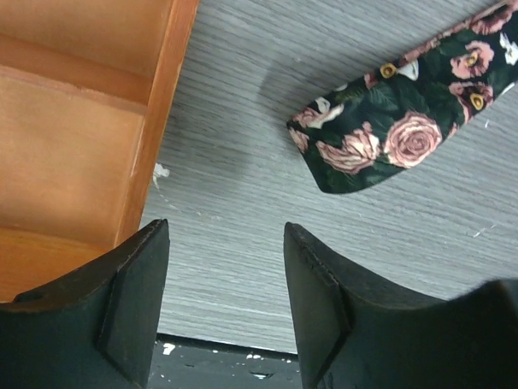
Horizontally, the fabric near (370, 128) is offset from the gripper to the right.
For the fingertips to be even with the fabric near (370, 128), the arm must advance 0.02 m.
